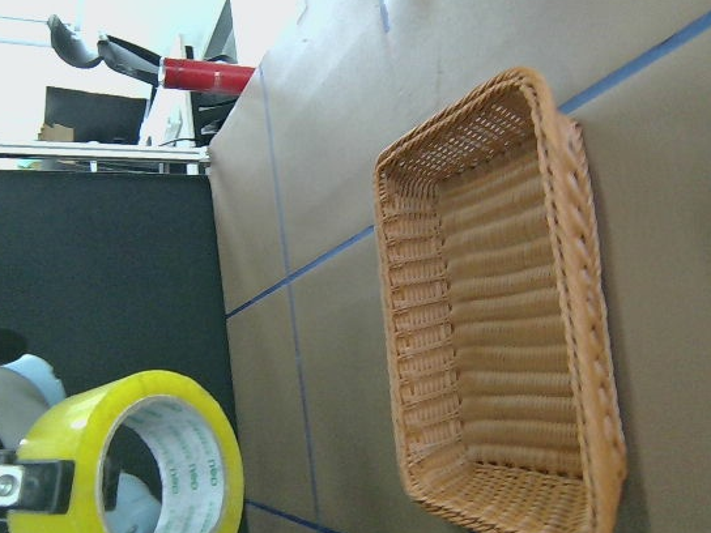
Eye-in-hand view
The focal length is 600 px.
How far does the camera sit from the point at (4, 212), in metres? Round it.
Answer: It's 1.23 metres away.
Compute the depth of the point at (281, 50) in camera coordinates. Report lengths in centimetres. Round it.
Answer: Maybe 100 centimetres.
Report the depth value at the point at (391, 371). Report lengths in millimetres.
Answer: Roughly 604 millimetres from the viewpoint.
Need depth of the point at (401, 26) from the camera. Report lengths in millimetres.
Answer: The depth is 683 millimetres.
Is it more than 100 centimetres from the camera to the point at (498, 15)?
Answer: Nope.
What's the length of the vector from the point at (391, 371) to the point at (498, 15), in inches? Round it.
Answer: Looks like 14 inches.
